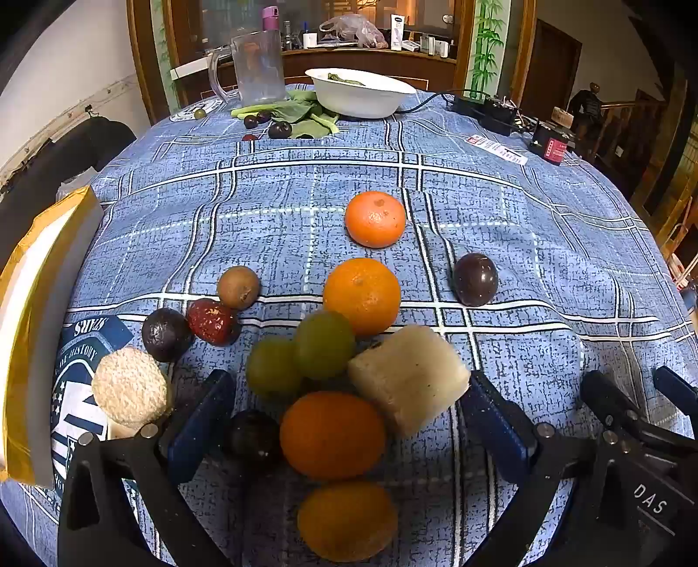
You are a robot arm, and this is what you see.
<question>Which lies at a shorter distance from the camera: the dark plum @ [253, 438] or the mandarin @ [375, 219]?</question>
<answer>The dark plum</answer>
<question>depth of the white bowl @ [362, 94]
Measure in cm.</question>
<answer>26 centimeters</answer>
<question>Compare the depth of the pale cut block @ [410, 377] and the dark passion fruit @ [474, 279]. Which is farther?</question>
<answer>The dark passion fruit</answer>
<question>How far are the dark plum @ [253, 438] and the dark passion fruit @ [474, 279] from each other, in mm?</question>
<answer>122 millimeters</answer>
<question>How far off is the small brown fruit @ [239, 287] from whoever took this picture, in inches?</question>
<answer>5 inches</answer>
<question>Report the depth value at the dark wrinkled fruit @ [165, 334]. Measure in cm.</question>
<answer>11 centimeters</answer>
